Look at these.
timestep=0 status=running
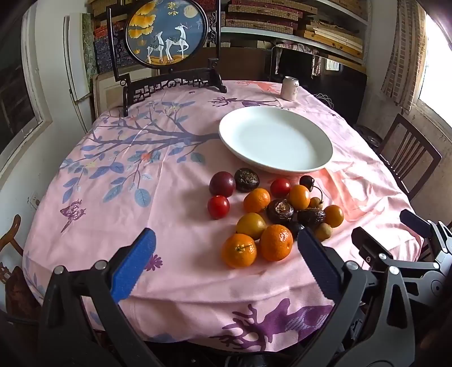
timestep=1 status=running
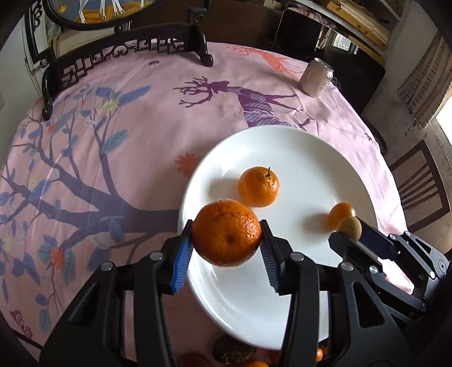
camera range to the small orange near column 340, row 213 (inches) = 6.6
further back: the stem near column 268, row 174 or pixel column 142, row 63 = pixel column 142, row 63
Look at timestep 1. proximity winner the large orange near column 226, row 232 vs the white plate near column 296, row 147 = large orange
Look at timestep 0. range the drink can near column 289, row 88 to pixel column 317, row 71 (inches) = 34.6
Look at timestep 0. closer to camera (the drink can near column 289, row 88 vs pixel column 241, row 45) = drink can near column 289, row 88
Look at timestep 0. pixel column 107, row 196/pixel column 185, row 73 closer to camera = pixel column 107, row 196
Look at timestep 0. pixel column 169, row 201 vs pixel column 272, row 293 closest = pixel column 272, row 293
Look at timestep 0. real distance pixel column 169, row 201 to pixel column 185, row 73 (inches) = 20.8
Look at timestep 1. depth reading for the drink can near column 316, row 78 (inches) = 12.1
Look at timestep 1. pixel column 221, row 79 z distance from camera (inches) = 11.8
